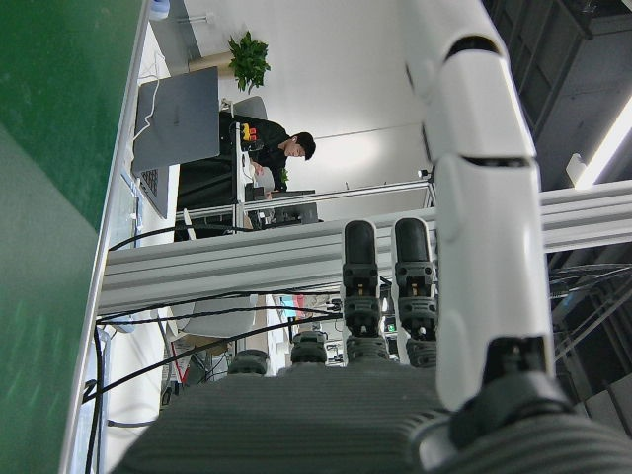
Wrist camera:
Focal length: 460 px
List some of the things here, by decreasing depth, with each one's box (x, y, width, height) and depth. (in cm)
gray laptop: [131, 67, 88, 150], 118.9 cm
aluminum profile beam: [99, 181, 533, 133], 48.7 cm

